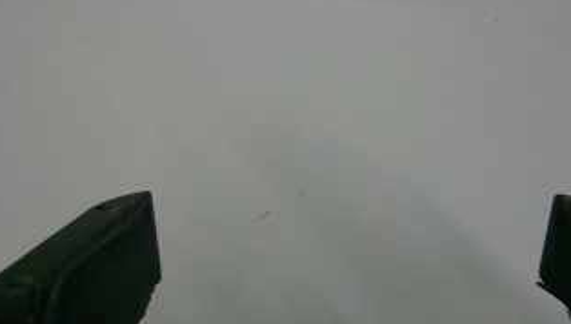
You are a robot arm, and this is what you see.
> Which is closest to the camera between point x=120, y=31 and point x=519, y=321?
point x=519, y=321
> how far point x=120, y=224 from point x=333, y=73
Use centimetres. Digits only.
16.0
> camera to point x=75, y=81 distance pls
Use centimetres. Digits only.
20.8
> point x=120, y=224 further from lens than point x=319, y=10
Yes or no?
No
